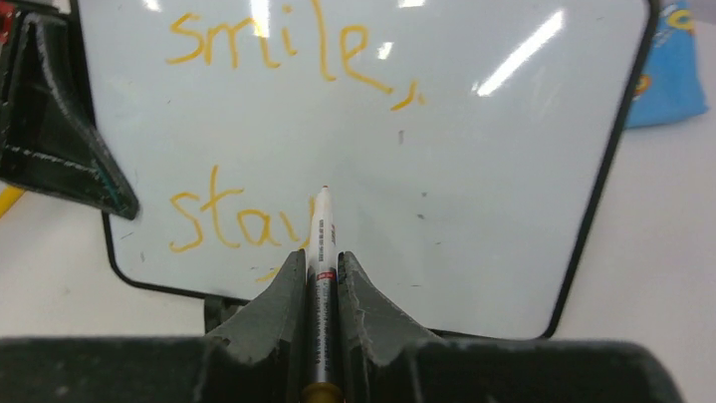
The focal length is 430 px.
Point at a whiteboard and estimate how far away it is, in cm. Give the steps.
Position in the image: (418, 90)
Edges: (113, 152), (612, 154)
Span in the image = √((612 − 113)² + (154 − 152)²) = 499 px
True span ≈ 29.5 cm
Depth = focal length × true span ÷ span in the image = 430 × 29.5 ÷ 499 = 25.4 cm
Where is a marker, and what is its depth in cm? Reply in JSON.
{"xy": [322, 396], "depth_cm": 8.6}
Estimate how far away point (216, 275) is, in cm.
30.3
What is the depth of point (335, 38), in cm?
23.0
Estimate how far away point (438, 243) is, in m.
0.264
